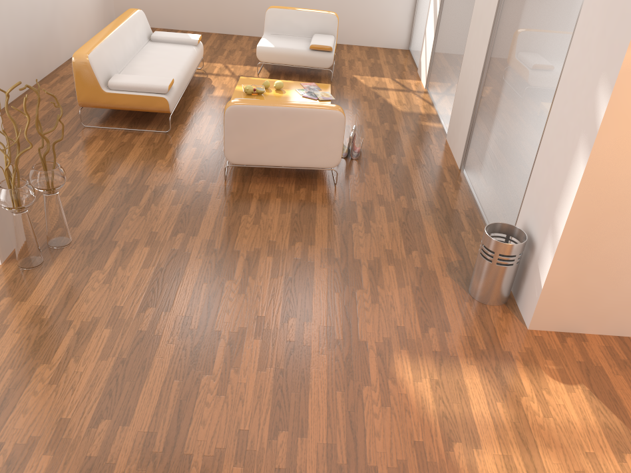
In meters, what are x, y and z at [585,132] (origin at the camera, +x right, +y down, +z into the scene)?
(1.34, -0.52, 2.91)

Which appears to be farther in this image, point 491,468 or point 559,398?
point 559,398

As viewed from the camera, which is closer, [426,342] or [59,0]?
[426,342]

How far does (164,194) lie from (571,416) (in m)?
3.10

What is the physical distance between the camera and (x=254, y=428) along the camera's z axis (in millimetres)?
2689

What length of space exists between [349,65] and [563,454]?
6.05 metres

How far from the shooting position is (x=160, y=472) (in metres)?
2.46

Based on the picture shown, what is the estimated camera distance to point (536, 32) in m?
3.72

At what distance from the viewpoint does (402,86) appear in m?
7.19

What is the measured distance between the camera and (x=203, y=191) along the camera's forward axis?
455 cm

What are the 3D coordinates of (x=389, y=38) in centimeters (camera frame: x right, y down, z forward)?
(107, -289, 861)

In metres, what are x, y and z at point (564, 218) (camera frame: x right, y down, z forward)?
(1.30, -0.09, 3.08)

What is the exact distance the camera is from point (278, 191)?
4.63m

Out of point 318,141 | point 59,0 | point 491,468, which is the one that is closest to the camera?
point 491,468

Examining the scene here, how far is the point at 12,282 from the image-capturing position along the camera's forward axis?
3439 mm

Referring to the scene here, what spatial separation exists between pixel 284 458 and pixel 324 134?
8.60 ft

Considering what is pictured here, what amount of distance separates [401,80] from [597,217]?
4726mm

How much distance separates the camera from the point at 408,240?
417 centimetres

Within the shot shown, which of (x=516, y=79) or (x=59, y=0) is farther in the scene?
(x=59, y=0)

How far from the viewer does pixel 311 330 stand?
3287 millimetres

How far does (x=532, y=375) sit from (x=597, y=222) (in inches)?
34.2

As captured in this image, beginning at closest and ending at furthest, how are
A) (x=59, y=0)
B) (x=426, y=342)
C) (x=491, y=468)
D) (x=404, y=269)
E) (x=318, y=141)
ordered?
1. (x=491, y=468)
2. (x=426, y=342)
3. (x=404, y=269)
4. (x=318, y=141)
5. (x=59, y=0)

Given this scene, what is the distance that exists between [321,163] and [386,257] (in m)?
1.07
